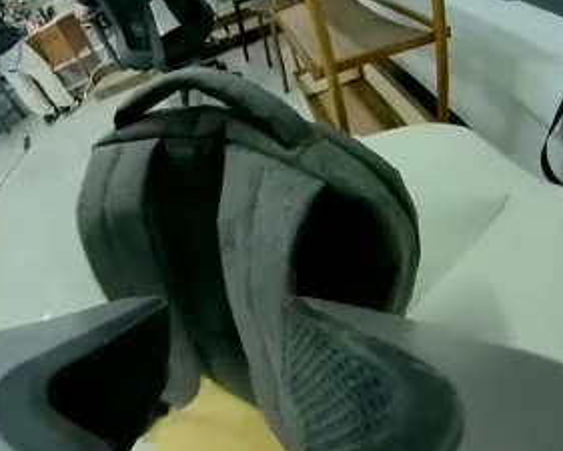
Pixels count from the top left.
> Please estimate how far the surface at (375, 79) lies from the surface at (103, 101).
2058 mm.
> So how far is the surface at (17, 81) from the surface at (429, 203)?
2786 mm.
> Where along the depth axis is the surface at (17, 81), counting from the camera?
1650 mm.
> Any idea how far the surface at (5, 89) is from the surface at (183, 31)?
2819 mm.
